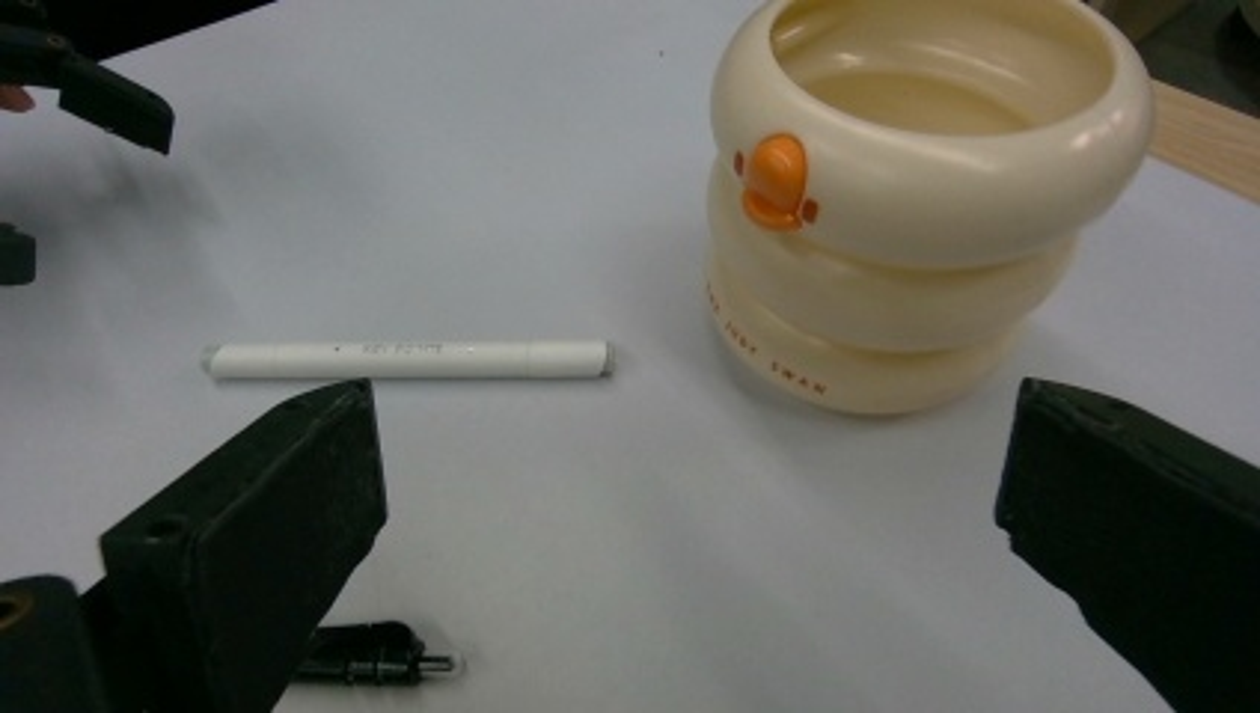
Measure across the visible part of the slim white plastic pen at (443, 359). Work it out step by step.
Real span ≈ 14.5 cm
Edges: (203, 359), (613, 359)
Apparent span = 613 − 203 = 410 px
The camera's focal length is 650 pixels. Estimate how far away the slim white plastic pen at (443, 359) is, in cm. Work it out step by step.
Depth = focal length × real span ÷ apparent span = 650 × 14.5 ÷ 410 = 23.0 cm
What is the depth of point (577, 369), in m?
0.217
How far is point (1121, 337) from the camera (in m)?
0.219
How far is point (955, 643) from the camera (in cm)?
16.6
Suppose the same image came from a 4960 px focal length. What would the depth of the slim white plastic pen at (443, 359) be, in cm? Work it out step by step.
Depth = focal length × real span ÷ apparent span = 4960 × 14.5 ÷ 410 = 175.4 cm
